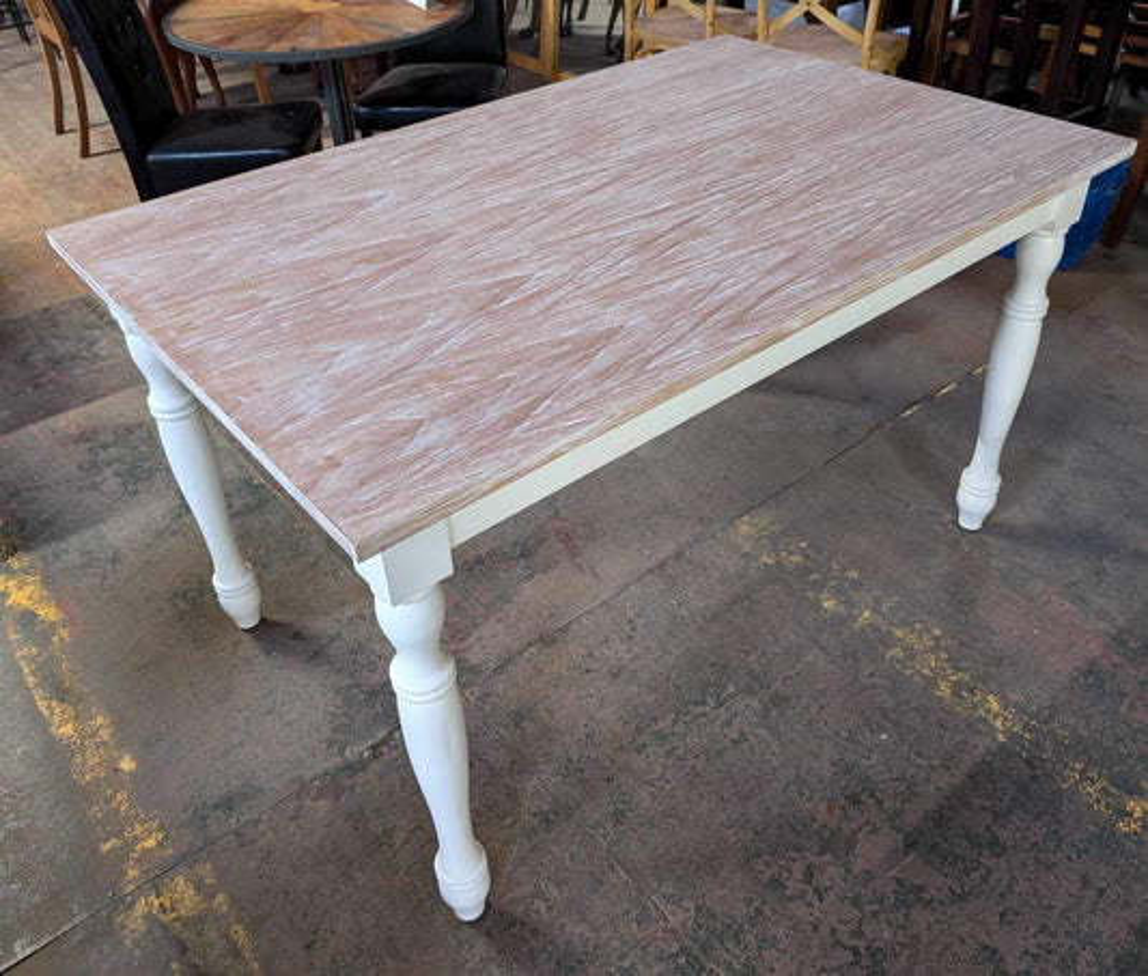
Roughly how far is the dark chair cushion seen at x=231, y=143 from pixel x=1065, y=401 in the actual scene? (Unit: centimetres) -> ~195.8 cm
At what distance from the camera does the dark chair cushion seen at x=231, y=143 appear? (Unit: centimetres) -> ~355.2 cm
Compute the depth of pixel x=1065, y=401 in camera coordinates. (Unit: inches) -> ~129.1 in
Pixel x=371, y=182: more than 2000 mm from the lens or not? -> yes
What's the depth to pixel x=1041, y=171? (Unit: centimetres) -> ~233.3 cm
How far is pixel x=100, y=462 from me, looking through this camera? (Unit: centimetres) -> ~320.0 cm
